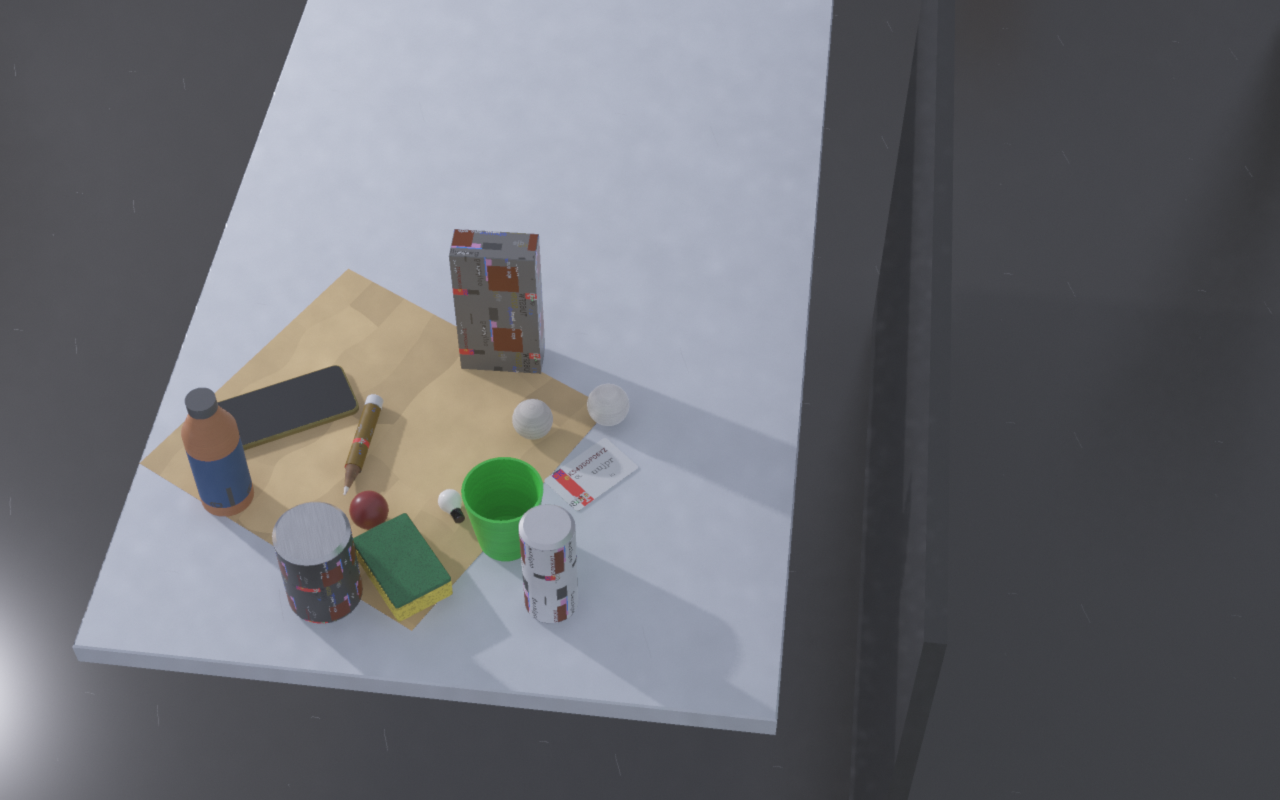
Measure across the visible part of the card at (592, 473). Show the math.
Real size ~ 8.3 cm
Edges: (560, 496), (622, 452)
Size in the image = sqrt((622 - 560)**2 + (496 - 452)**2) = 76 px
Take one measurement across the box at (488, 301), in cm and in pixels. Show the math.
Real size ~ 9.4 cm
Edges: (454, 303), (542, 299)
Size in the image = sqrt((542 - 454)**2 + (303 - 299)**2) = 88 px
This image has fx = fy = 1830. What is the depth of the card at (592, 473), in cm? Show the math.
Distance from the camera = focal length * real size / size in the image = 1830 * 8.3 / 76 = 199.9 cm
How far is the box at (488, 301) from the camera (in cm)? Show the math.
Distance from the camera = focal length * real size / size in the image = 1830 * 9.4 / 88 = 195.5 cm
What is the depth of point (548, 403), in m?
1.973
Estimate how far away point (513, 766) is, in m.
2.411
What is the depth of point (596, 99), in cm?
228.4
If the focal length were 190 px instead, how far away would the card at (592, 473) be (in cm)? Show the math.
Distance from the camera = focal length * real size / size in the image = 190 * 8.3 / 76 = 20.8 cm
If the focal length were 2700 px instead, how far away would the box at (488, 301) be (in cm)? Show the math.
Distance from the camera = focal length * real size / size in the image = 2700 * 9.4 / 88 = 288.4 cm
